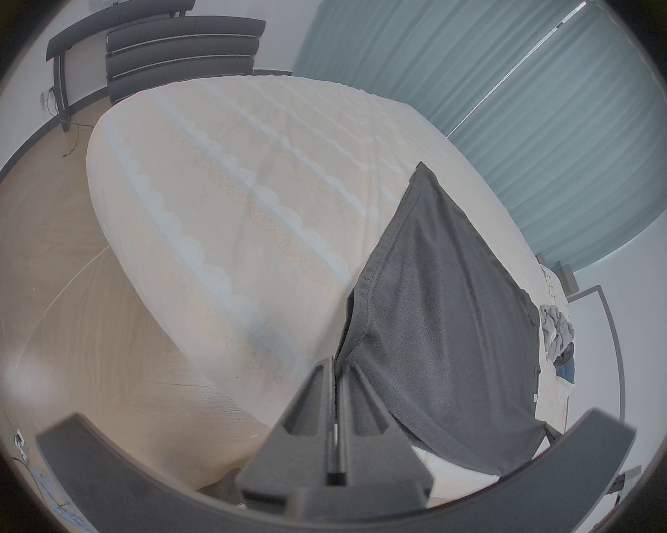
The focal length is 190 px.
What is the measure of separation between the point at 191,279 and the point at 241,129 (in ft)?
0.597

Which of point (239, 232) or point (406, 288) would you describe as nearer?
point (239, 232)

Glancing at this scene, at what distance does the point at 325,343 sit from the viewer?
0.404 ft

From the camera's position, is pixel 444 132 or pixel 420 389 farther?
pixel 444 132

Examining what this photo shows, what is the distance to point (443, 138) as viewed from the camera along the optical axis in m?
0.814

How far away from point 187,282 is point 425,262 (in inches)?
8.70

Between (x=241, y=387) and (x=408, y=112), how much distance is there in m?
1.125

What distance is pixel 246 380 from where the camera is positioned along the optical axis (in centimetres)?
10.1

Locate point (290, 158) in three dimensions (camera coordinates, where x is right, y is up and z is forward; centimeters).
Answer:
(-4.7, 11.6, 18.3)

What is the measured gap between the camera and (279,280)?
0.127 m

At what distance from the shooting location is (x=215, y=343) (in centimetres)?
10.1

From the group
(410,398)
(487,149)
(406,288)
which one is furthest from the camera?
(487,149)

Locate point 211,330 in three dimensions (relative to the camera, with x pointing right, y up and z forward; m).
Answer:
(-0.077, -0.040, 0.101)

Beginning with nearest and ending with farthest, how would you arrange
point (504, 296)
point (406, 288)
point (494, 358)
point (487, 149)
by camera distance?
point (406, 288), point (494, 358), point (504, 296), point (487, 149)

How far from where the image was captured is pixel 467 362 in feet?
0.541

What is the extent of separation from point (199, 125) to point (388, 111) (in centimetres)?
61.9

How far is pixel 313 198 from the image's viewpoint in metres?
0.172

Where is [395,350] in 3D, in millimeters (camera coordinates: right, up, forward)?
(48, -65, 133)

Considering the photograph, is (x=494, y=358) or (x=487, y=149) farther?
(x=487, y=149)

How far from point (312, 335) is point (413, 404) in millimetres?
99

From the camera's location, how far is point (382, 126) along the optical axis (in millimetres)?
372

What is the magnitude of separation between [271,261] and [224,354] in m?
0.070

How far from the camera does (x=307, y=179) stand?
0.179m
